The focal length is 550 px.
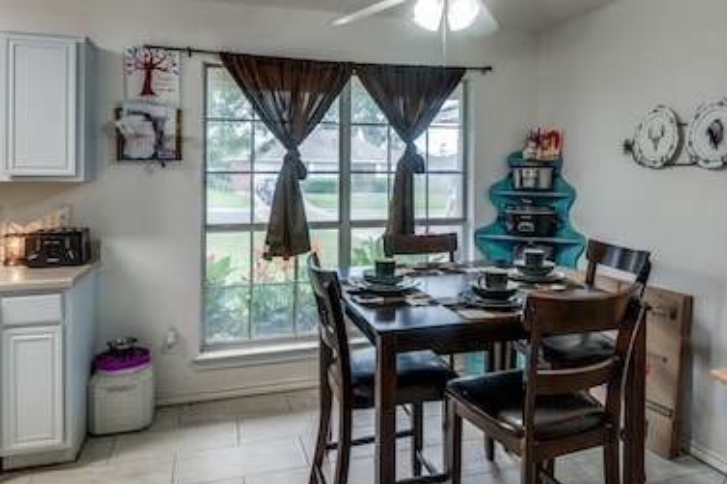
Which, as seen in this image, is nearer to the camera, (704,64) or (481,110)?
(704,64)

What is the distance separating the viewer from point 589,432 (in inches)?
74.5

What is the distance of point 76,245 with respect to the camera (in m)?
3.19

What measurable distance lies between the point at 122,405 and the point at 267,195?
1.47m

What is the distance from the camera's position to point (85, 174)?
10.6 feet

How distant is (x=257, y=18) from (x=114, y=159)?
1.25 meters

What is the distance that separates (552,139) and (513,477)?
229cm

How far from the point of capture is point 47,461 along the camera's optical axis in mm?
2979

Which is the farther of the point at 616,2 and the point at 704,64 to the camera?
the point at 616,2

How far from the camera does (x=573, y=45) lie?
12.0ft

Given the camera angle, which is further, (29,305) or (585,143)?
(585,143)

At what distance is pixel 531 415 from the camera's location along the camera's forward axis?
5.86 feet

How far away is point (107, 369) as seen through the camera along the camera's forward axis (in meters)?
3.28

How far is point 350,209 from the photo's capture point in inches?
154

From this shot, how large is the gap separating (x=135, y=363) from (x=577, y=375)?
2.52m

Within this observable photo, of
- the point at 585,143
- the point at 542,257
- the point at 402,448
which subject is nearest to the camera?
the point at 542,257

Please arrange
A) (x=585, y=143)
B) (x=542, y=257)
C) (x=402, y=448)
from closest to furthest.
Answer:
(x=542, y=257) → (x=402, y=448) → (x=585, y=143)

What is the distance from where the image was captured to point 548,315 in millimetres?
1653

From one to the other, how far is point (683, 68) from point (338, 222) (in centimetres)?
234

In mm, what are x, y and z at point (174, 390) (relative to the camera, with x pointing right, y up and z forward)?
(-1168, -903, 3681)

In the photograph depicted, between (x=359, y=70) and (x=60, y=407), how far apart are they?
100.0 inches

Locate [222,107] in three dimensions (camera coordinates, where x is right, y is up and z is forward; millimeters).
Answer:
(-915, 898, 3616)

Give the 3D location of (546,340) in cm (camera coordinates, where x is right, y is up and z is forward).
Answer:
(85, -44, 255)
